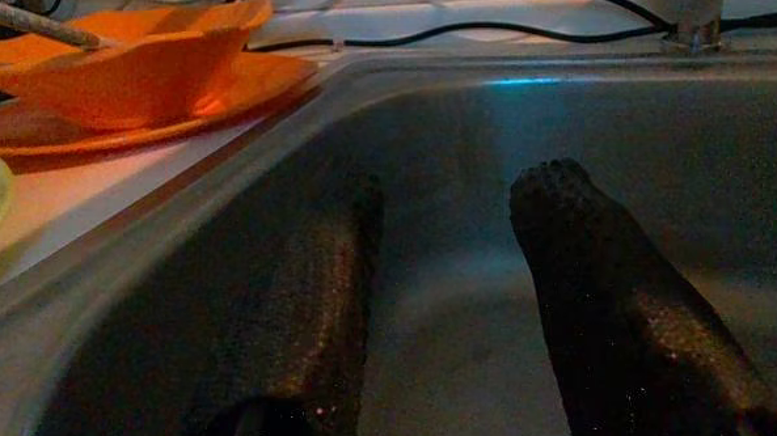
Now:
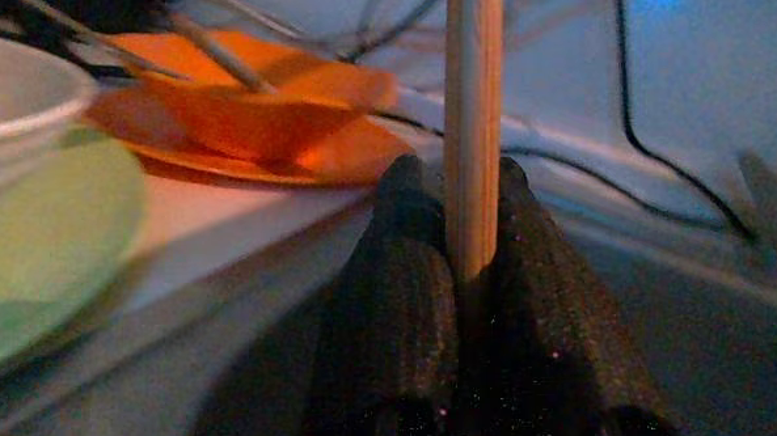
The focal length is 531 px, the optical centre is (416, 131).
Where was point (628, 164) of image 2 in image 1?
[539, 5]
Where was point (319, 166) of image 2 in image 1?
[219, 108]
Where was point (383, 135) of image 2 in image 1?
[282, 60]
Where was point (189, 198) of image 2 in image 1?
[75, 177]
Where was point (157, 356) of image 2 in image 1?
[26, 320]
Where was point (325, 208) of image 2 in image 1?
[225, 143]
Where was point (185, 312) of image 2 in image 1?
[61, 273]
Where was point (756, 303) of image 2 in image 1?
[682, 88]
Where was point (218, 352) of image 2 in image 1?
[96, 297]
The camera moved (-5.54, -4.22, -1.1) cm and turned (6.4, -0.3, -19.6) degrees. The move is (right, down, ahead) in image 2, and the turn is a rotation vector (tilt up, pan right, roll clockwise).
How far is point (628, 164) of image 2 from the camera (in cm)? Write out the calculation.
In image 1: (539, 5)
Lens distortion: small
Without the rotation = (539, 5) rotated by (-6.4, 0.3, 19.6) degrees = (565, 113)
Disparity in x = 565 − 628 = -63 px
Pixels from centre = 565 − 416 = 149 px
Depth = (focal length × move right − pixels from centre × move ahead) / disparity = (531 × (-5.54) − 149 × (-1.1)) / (-63) = (-2941.74 − (-163.9)) / (-63) = -2777.84 / (-63) = 44.1 cm
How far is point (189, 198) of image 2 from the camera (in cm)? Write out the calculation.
In image 1: (75, 177)
Lens distortion: small
Without the rotation = (75, 177) rotated by (-6.4, 0.3, 19.6) degrees = (72, 119)
Disparity in x = 72 − 189 = -117 px
Pixels from centre = 72 − 416 = -344 px
Depth = (focal length × move right − pixels from centre × move ahead) / disparity = (531 × (-5.54) − (-344) × (-1.1)) / (-117) = (-2941.74 − 378.4) / (-117) = -3320.14 / (-117) = 28.4 cm
